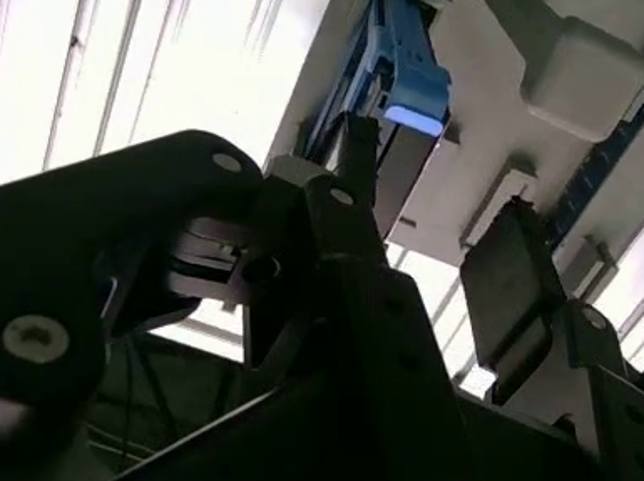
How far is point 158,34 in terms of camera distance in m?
0.339

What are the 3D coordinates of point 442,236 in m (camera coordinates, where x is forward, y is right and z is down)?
(0.376, 0.069, -0.002)

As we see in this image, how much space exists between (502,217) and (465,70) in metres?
0.195

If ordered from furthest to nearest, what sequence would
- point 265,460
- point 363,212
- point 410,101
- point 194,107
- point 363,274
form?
point 194,107
point 410,101
point 363,212
point 363,274
point 265,460

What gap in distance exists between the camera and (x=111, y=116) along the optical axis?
1.196 feet

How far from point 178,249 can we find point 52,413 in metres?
0.043

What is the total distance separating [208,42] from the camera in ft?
1.112

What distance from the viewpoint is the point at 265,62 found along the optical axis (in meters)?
0.342

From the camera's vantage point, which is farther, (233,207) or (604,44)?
(604,44)

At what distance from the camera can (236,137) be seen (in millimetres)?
366

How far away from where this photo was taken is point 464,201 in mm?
363

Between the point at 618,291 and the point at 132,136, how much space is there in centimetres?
30.2

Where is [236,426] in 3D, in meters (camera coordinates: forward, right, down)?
(0.074, -0.009, 0.020)

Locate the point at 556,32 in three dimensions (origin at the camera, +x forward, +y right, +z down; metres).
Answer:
(0.189, 0.069, -0.061)

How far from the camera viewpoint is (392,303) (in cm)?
8.9

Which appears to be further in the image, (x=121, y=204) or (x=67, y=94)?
(x=67, y=94)

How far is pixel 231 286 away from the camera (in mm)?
106

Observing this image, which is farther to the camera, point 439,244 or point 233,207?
point 439,244

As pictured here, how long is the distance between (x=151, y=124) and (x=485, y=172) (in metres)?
0.182

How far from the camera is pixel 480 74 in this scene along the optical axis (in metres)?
0.325

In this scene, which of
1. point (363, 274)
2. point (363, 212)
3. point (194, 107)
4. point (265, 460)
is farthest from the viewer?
point (194, 107)

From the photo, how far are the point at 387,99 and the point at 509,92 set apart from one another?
0.172 metres
